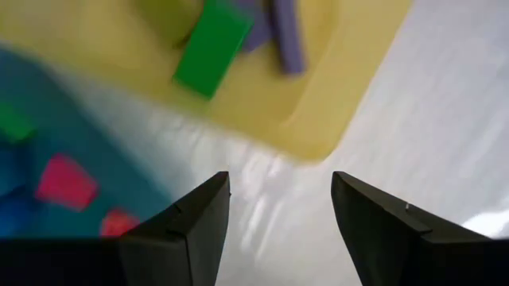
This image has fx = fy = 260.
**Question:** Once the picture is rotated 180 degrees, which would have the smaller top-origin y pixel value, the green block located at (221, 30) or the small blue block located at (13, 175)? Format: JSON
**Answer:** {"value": "the small blue block"}

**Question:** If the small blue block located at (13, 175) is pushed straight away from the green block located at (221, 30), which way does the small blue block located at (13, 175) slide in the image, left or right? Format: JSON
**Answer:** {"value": "left"}

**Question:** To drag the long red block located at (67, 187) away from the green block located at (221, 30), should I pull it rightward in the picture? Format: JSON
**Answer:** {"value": "no"}

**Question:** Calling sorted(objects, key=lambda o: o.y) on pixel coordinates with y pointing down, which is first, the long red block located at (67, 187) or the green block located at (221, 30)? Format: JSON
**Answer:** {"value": "the green block"}

